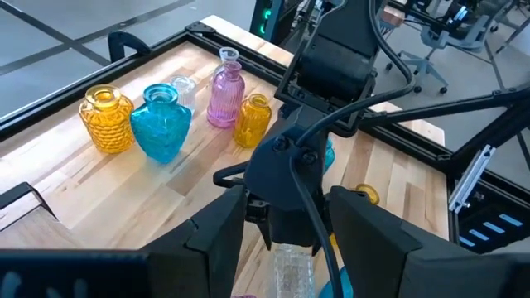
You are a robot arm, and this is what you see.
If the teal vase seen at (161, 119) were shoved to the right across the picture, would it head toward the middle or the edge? The middle
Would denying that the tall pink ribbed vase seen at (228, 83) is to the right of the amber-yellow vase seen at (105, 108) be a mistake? Yes
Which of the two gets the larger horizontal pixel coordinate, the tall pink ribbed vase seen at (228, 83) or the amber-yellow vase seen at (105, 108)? The tall pink ribbed vase
